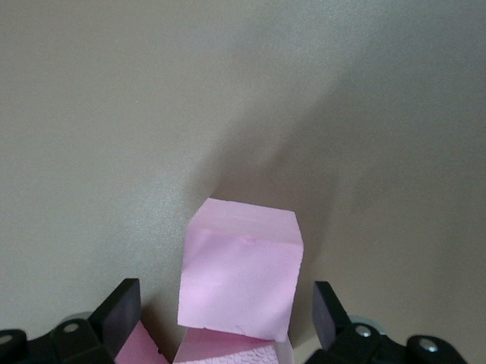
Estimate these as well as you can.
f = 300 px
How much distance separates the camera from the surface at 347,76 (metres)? 0.188 metres
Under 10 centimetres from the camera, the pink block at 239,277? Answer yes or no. no
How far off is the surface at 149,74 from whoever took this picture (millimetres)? 196 millimetres
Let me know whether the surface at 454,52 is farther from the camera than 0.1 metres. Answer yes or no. yes
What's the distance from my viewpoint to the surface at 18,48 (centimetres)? 19.8 centimetres
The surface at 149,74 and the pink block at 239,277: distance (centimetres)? 14.3 centimetres
